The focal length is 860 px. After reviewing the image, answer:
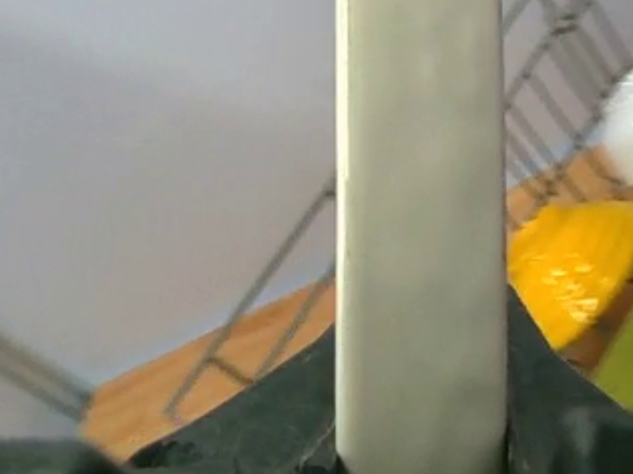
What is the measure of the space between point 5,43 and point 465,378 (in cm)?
75.7

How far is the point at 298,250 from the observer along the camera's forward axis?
0.896 m

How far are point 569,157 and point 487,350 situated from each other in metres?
0.724

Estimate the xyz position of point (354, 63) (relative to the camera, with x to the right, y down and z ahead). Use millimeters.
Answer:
(4, -17, 85)

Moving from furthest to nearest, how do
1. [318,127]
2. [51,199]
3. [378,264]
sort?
[51,199] > [318,127] > [378,264]

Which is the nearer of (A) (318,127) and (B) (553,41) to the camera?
(B) (553,41)

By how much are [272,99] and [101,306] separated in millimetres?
347

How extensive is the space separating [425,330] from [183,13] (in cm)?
68.0

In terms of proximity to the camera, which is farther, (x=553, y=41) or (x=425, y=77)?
(x=553, y=41)

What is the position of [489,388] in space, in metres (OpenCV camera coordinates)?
(0.016, 0.014, 0.081)

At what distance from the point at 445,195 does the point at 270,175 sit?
756 mm

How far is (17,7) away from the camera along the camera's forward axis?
29.15 inches

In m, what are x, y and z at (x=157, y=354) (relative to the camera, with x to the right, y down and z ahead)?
(-0.172, 0.132, 1.035)

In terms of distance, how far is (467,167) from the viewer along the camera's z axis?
0.082 metres

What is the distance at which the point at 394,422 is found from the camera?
3.19 inches

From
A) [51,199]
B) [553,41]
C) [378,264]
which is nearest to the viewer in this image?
[378,264]

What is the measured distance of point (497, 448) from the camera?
3.16 inches

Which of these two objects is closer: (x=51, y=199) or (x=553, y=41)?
(x=553, y=41)

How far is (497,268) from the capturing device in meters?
0.082

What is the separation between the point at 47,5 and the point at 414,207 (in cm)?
71.3

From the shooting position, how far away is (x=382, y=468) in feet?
0.266

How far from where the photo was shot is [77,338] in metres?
1.031

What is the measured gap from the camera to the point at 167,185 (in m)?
0.857
